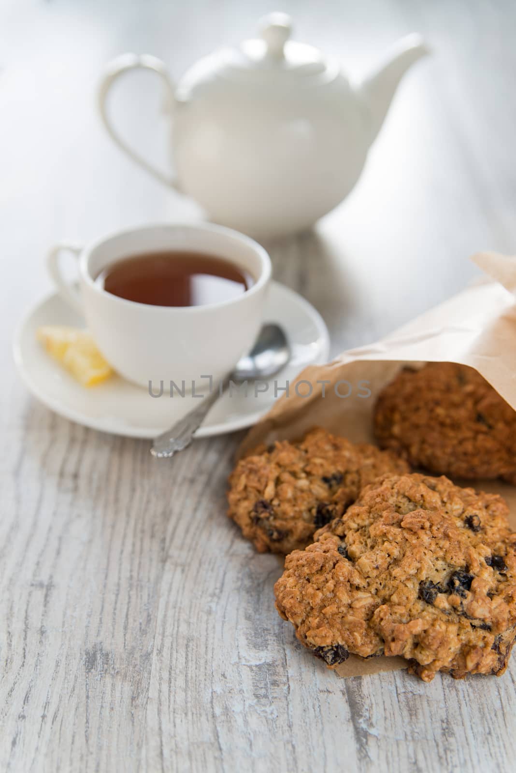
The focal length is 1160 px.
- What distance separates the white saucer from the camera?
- Approximately 58 centimetres.
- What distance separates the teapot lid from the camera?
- Approximately 68 centimetres.
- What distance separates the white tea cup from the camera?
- Approximately 55 centimetres.
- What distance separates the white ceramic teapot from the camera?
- Approximately 67 centimetres.
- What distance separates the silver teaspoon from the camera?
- Approximately 60 centimetres.
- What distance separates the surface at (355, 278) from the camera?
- Approximately 72 centimetres.
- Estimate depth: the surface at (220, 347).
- Estimated at 57 centimetres.
